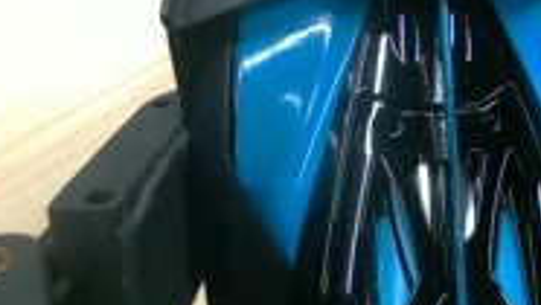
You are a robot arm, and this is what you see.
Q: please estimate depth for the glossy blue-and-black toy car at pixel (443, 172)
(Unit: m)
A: 0.077
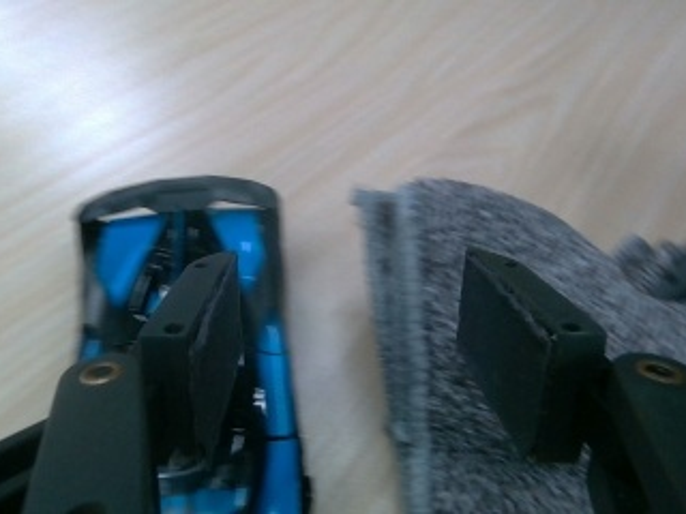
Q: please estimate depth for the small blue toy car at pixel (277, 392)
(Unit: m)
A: 0.131
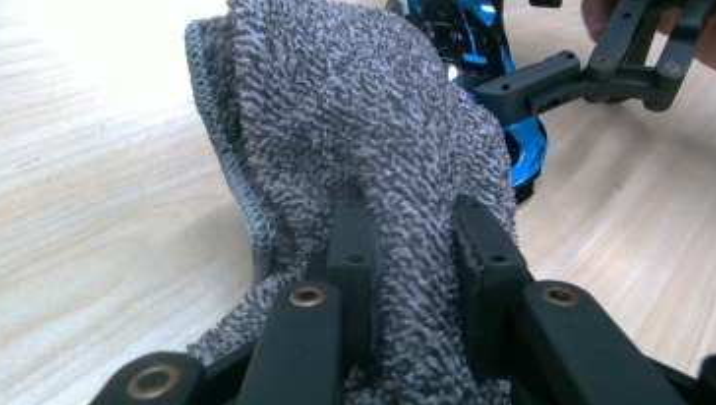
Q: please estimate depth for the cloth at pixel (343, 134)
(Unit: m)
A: 0.086
